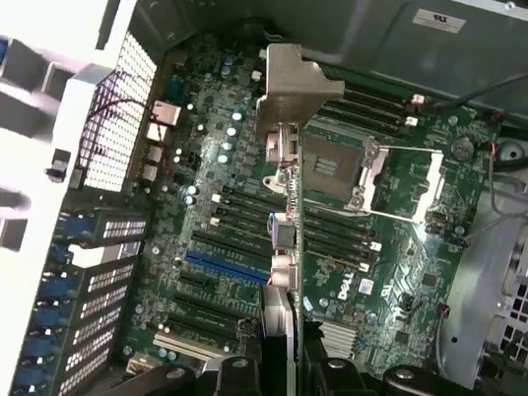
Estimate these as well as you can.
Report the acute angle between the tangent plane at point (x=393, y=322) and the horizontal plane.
1°.
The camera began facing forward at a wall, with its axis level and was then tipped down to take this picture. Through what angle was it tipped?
86°.
